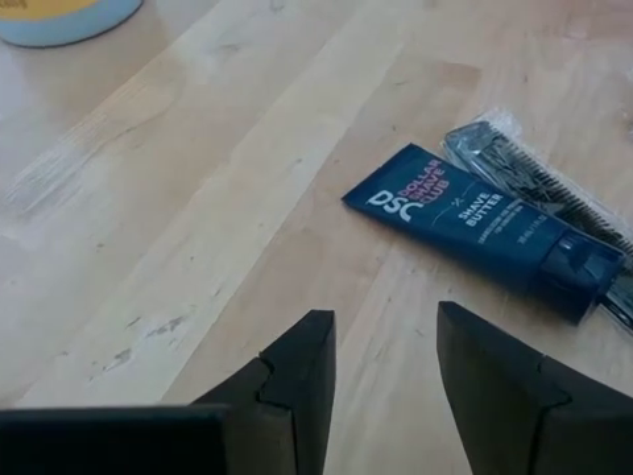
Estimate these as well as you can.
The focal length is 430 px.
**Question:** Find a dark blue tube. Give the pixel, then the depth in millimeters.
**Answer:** (485, 228), 146 millimetres

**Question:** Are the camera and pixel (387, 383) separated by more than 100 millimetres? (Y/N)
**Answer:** Y

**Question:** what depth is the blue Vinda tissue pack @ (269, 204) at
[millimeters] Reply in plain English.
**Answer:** This image doesn't seem to have a blue Vinda tissue pack in it.

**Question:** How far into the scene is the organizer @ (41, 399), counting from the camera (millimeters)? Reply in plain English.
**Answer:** I'd need a view that shows the organizer, and this one doesn't.

